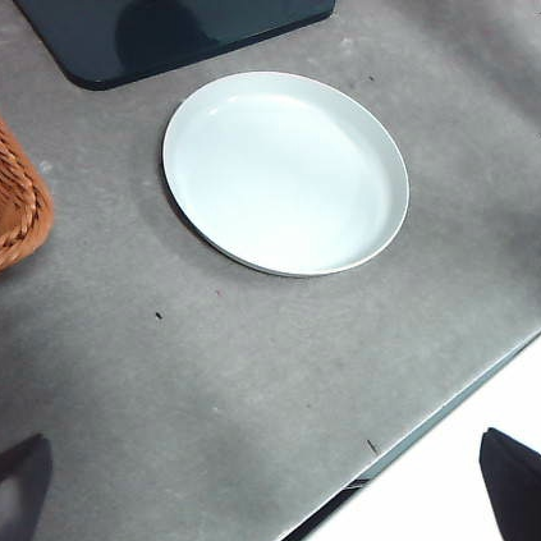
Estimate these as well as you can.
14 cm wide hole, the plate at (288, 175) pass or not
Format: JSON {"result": false}
